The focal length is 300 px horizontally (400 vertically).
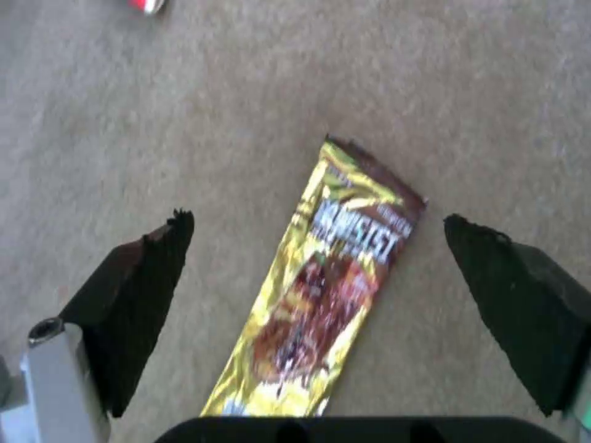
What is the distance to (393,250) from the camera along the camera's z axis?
0.200 meters

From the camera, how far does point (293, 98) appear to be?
241 mm

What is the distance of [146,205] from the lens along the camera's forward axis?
0.270 metres

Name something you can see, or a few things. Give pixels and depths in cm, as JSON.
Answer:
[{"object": "wrapper", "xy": [319, 289], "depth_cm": 21.7}]

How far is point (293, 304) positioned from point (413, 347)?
0.280ft

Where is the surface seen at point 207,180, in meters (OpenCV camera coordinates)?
(-0.075, -0.026, 0.256)

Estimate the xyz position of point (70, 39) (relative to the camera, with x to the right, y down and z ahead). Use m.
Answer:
(-0.235, -0.143, 0.312)

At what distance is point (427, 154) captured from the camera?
211 millimetres

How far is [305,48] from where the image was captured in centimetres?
24.1

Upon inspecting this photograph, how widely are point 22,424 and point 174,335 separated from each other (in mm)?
202

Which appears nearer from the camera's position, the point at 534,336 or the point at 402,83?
the point at 534,336

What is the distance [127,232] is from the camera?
27.4 cm

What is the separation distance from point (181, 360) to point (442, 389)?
0.651ft

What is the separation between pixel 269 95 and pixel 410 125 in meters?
0.112

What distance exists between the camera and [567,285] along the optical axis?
7.7cm

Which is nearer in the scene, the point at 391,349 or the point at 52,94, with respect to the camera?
the point at 391,349

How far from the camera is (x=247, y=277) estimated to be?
239mm

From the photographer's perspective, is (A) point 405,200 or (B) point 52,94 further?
(B) point 52,94
